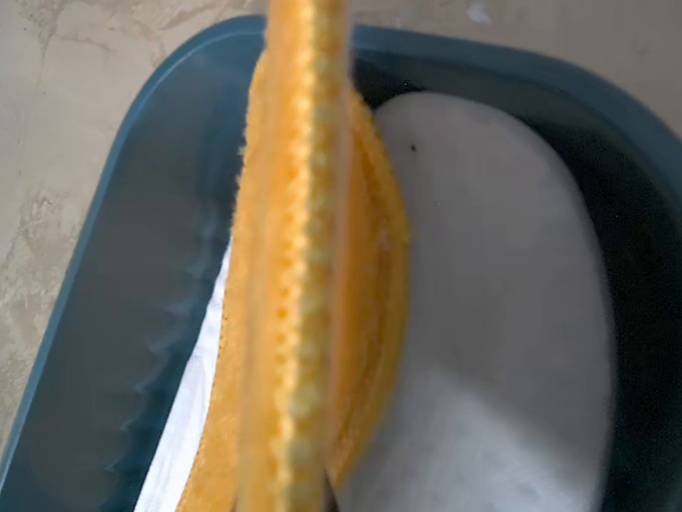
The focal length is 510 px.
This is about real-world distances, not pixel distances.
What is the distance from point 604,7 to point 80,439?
0.217 m

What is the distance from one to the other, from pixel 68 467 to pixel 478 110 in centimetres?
17.5

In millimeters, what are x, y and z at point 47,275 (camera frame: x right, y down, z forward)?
(-174, 11, 286)

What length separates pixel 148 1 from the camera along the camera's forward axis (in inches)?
10.63

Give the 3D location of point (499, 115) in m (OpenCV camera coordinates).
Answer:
(0.034, -0.029, 0.114)

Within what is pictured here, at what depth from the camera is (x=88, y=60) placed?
29.4 cm

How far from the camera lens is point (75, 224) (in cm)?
27.9

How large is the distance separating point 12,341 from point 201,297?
0.177m

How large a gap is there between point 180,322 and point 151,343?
13 mm

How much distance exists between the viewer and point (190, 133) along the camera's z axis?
0.166 m

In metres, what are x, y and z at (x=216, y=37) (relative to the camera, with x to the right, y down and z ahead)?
(-0.037, -0.060, 0.142)

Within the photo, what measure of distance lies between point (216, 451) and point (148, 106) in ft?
0.336

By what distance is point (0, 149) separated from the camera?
0.338 m

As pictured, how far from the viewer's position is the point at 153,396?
198 millimetres

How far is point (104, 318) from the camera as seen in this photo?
0.172 m

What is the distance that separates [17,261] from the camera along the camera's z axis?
1.002ft

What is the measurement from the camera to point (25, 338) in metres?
0.289
